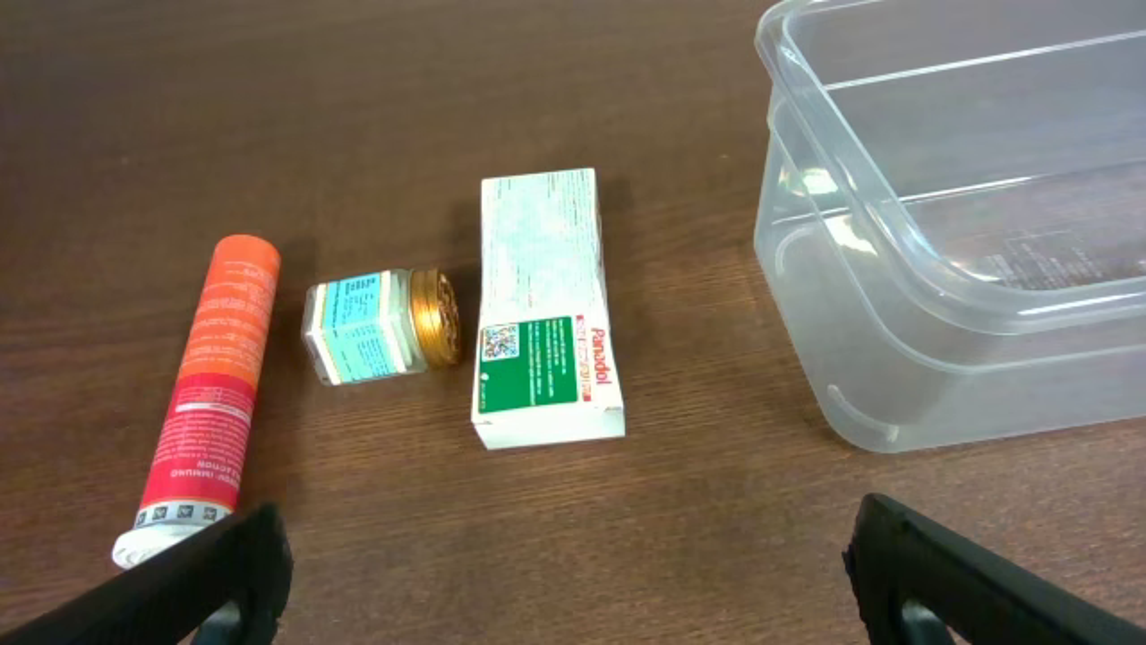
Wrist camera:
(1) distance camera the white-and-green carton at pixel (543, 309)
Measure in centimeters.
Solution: 21.5cm.
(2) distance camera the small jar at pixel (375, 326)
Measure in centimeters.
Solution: 21.2cm.
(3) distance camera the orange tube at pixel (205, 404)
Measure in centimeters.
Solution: 20.9cm.
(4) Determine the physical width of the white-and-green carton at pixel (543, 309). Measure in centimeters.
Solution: 4.7cm.
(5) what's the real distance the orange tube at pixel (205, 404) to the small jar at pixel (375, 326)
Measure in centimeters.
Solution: 6.7cm.
